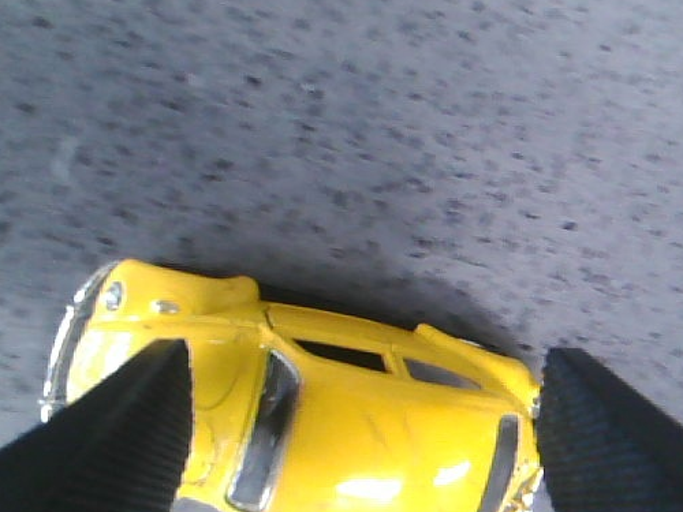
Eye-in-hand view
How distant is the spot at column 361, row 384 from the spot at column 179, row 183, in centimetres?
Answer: Approx. 5.5 centimetres
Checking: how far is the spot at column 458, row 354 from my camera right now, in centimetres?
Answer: Approx. 14.7 centimetres
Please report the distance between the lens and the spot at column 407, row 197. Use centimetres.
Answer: Approx. 15.3 centimetres
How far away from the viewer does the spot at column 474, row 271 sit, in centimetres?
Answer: Approx. 16.1 centimetres
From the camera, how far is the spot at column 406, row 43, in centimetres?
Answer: Approx. 14.7 centimetres
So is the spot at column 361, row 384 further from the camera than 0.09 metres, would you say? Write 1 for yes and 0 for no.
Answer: 1
